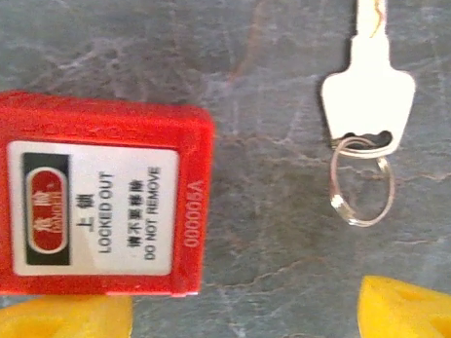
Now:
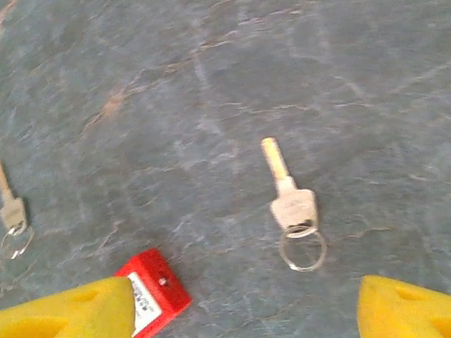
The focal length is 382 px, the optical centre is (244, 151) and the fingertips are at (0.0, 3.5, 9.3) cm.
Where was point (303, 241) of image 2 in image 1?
[350, 166]
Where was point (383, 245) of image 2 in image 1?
out of view
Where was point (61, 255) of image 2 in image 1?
out of view
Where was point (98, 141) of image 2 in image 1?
out of view
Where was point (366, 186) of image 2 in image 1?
out of view
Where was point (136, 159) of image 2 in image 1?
out of view
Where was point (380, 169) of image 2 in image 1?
out of view
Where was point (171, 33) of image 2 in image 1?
out of view
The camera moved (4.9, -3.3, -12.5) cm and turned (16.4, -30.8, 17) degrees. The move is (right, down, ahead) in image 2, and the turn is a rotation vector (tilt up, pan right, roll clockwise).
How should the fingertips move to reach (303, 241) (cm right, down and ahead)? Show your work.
Same point in image 1: (350, 166)
Lens distortion: small
Corrected for the turn = (350, 166) rotated by (-16.4, 30.8, -17) degrees = (677, 222)
Disparity in x = 677 - 303 = 374 px
Pixels from centre = 677 - 244 = 433 px
Depth = (focal length * move right - pixels from centre * move ahead) / disparity = (382 * 4.9 - 433 * (-12.5)) / 374 = (1871.8 - (-5412.5)) / 374 = 7284.3 / 374 = 19.5 cm
Right of the camera = (x - centre x) * depth / focal length = (303 - 244) * 19.5 / 382 = 3.0 cm
Down from the camera = (y - centre y) * depth / focal length = (241 - 151) * 19.5 / 382 = 4.6 cm
From the fingertips = (right, down, depth) - fingertips = (3.0, 4.6, 19.5) - (0.0, 3.5, 9.3) = (3.0, 1.1, 10.2) cm
Between the fingers? no
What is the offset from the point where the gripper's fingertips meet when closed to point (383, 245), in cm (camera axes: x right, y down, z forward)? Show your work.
Same point in image 1: out of view, so can't triangulate
Depth by eye ~ 18.2 cm
Right of the camera = (x - centre x) * depth / focal length = (383 - 244) * 18.2 / 382 = 6.6 cm
Down from the camera = (y - centre y) * depth / focal length = (245 - 151) * 18.2 / 382 = 4.5 cm
From the fingertips = (right, down, depth) - fingertips = (6.6, 4.5, 18.2) - (0.0, 3.5, 9.3) = (6.6, 1.0, 8.9) cm
Between the fingers? no
